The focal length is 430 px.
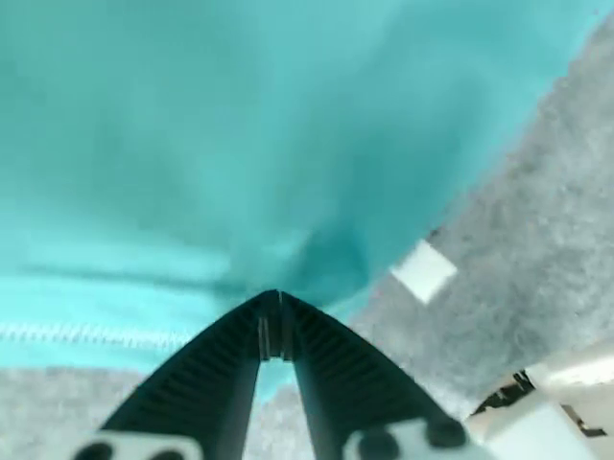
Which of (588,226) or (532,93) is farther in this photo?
(588,226)

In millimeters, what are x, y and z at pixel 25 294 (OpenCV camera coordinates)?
(-77, 18, 120)

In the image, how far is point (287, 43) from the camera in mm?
98

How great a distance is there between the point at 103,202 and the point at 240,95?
0.046 meters

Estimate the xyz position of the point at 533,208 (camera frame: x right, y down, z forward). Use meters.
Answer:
(0.079, -0.008, 0.149)

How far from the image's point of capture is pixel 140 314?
0.130 meters

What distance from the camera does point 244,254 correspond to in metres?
0.126

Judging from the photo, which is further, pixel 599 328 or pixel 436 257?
pixel 599 328

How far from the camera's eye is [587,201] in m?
0.153

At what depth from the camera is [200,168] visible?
0.110 metres

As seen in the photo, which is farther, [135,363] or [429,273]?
[429,273]

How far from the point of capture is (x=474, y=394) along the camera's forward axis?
0.695 feet

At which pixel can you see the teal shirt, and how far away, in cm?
(241, 125), 10.7 cm

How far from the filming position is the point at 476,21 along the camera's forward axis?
0.104 metres

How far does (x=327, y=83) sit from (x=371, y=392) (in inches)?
2.83

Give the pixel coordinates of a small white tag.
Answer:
[422,270]

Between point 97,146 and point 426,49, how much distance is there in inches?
3.26

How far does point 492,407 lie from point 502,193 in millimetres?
135

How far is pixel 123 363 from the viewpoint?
13.7 centimetres
